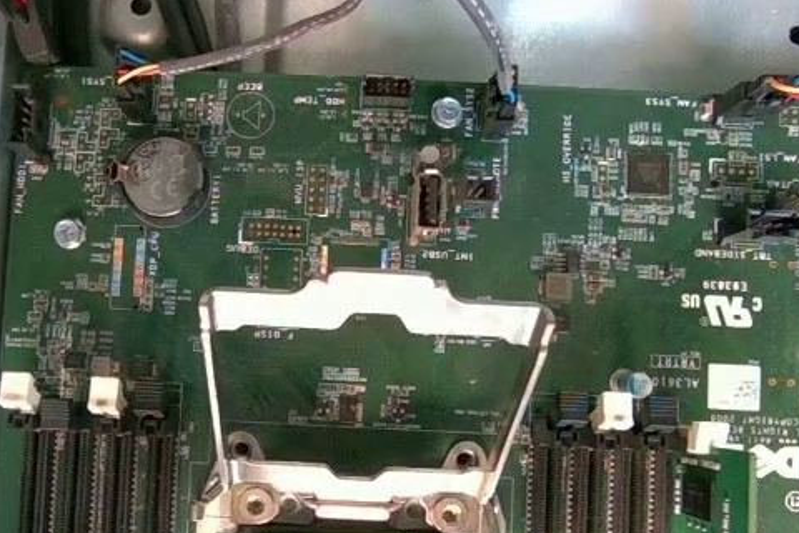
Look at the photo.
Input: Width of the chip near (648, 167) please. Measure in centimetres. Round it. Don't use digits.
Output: one centimetre
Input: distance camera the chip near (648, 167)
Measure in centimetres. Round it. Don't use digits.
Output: seventeen centimetres
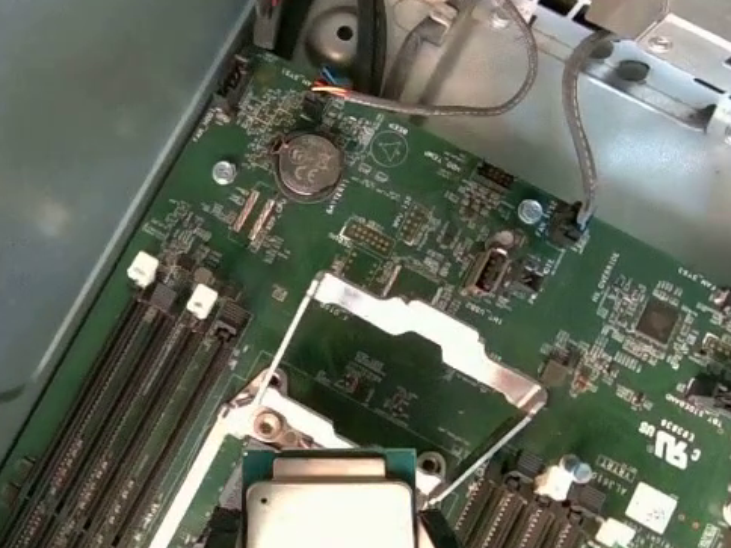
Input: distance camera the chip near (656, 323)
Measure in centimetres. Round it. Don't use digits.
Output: nineteen centimetres
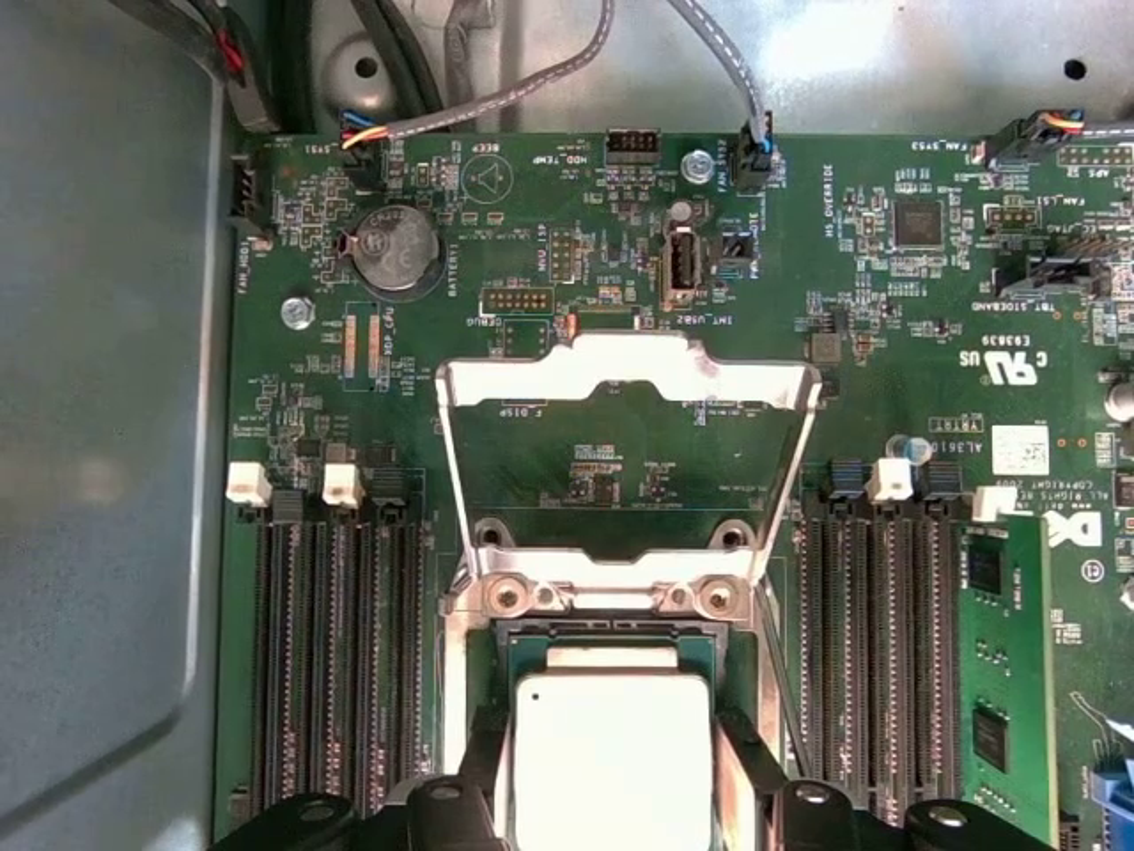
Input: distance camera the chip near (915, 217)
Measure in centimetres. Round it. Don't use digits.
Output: sixteen centimetres
